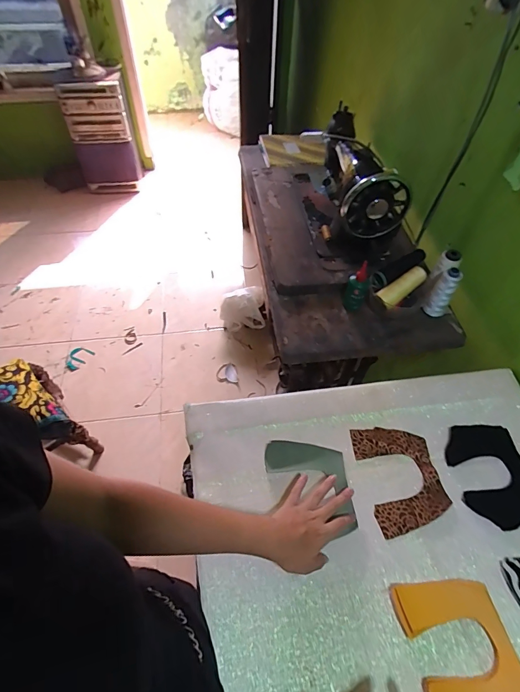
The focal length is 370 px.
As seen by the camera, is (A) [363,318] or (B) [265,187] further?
(B) [265,187]

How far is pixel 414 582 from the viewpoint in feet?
1.663

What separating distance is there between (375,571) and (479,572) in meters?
0.143

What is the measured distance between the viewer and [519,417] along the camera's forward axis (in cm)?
65.4

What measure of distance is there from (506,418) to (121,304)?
1.680m

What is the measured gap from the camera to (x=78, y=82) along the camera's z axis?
2.017m

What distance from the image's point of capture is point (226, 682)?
0.443 metres

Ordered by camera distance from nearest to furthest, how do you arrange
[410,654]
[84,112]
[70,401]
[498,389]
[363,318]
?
[410,654]
[498,389]
[363,318]
[70,401]
[84,112]

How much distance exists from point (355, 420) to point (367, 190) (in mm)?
438

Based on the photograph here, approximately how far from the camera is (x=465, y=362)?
77.7 cm

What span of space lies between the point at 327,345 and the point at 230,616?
480mm

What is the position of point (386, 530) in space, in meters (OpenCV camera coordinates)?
(0.185, 0.269, 0.547)

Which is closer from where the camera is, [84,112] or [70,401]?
[70,401]

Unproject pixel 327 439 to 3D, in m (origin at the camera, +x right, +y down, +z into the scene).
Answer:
(0.113, 0.156, 0.626)

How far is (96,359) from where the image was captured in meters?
1.641

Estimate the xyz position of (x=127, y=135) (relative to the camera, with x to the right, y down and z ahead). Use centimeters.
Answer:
(-81.4, -129.8, 230.3)

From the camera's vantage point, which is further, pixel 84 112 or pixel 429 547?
pixel 84 112

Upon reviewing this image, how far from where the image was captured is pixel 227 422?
63.9cm

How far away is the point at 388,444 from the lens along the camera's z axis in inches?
24.49

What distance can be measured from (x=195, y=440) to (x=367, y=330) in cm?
42.3

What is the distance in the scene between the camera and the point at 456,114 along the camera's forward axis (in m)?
0.820

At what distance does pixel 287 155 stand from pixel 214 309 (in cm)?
82.5

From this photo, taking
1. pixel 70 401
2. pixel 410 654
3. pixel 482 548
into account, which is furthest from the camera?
pixel 70 401
